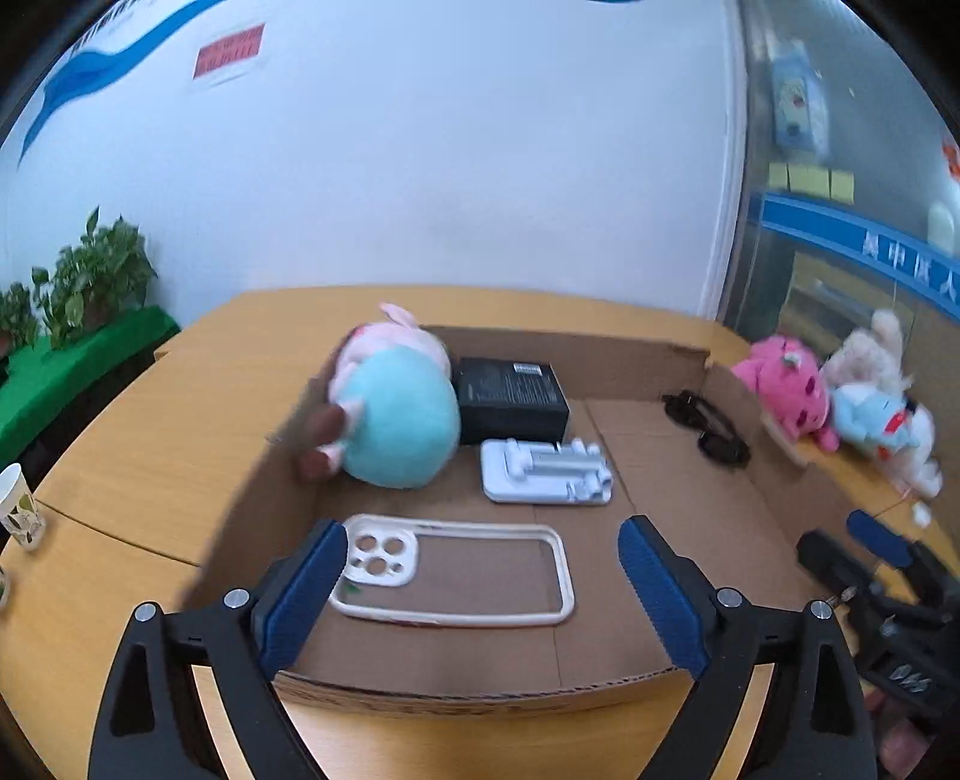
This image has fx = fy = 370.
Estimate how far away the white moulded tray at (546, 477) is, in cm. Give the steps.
Physical size ≈ 11.1 cm
Edge pixels: (480, 472), (611, 472)
Size in the image = 611 - 480 = 131 px
Depth = focal length × physical size / size in the image = 370 × 11.1 / 131 = 31.4 cm
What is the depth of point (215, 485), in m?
0.271
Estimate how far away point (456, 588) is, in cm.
22.1
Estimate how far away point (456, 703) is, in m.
0.101
